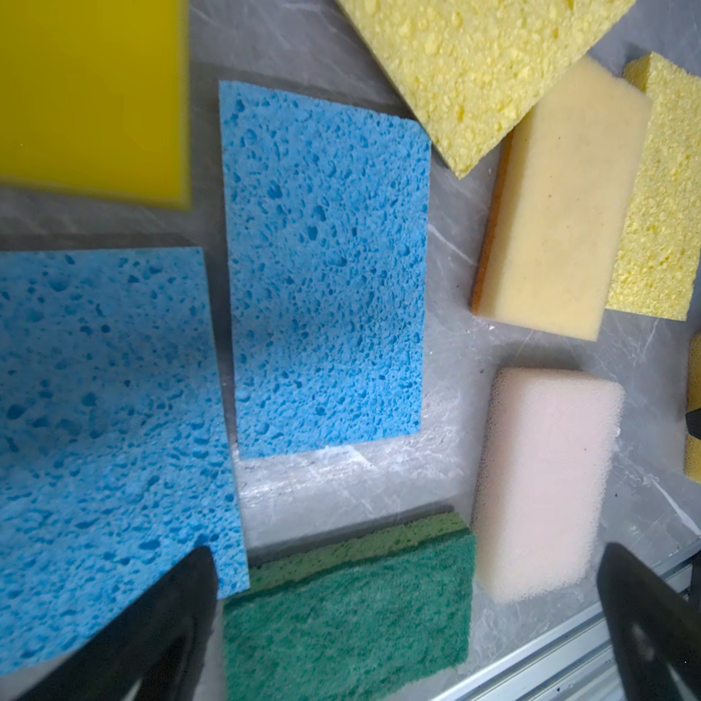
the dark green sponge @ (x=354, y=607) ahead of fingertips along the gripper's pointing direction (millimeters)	44
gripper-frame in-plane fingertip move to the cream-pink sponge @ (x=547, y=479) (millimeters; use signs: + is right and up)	[+73, -61]
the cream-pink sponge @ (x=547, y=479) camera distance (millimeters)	202
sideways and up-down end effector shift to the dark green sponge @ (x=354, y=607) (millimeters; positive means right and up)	[-22, -85]
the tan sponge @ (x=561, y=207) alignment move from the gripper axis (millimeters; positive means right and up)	[+72, +60]
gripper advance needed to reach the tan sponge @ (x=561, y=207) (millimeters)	125
